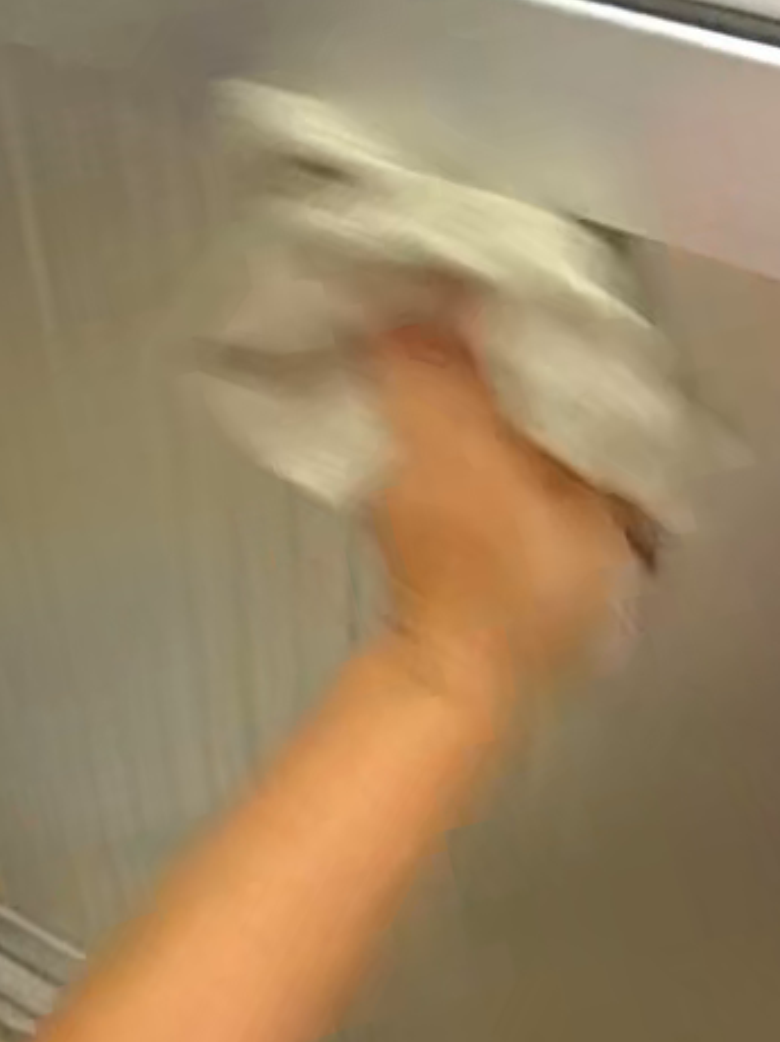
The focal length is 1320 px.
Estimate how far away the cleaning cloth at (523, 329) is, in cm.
39.3
